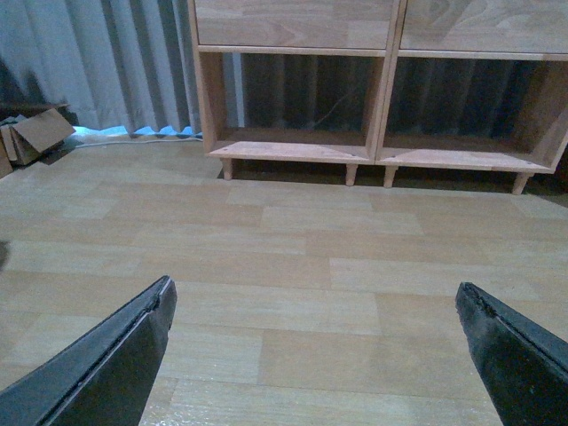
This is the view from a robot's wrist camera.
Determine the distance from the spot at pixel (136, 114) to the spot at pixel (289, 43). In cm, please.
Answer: 90.7 cm
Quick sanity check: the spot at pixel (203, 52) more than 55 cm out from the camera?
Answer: yes
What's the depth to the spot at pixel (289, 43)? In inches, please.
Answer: 41.8 in
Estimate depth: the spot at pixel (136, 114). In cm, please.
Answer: 163.4 cm
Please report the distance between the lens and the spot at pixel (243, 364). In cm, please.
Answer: 66.5 cm
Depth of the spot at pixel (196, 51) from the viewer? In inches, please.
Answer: 43.3 in
